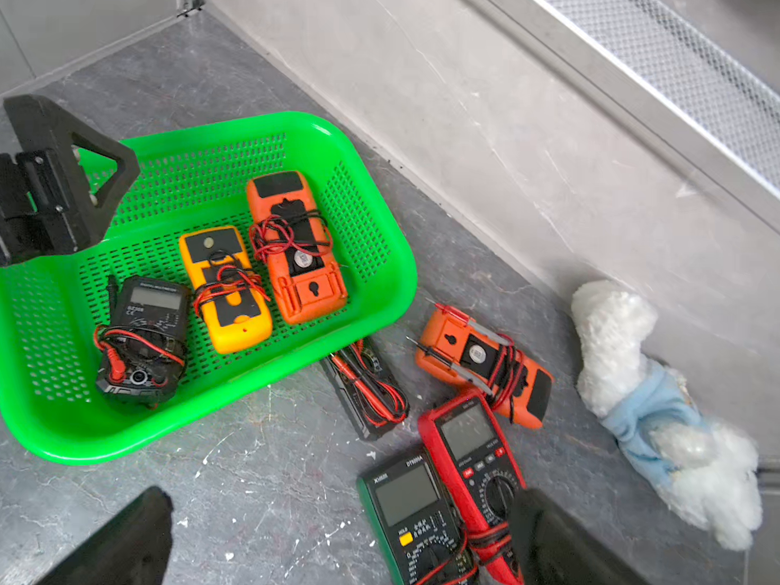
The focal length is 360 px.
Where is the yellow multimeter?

In the basket

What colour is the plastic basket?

The plastic basket is bright green.

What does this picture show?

Several multimeters with wrapped test leads lie in and around a green plastic basket on a grey surface, with a fluffy white object nearby.

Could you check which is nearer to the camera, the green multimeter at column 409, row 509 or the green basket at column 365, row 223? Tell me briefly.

The green multimeter, it seems.

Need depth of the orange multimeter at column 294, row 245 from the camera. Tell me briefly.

40.2 cm.

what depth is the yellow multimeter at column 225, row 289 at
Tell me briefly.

37.9 cm or so.

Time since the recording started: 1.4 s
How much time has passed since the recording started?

1.4 s have passed since the recording started.

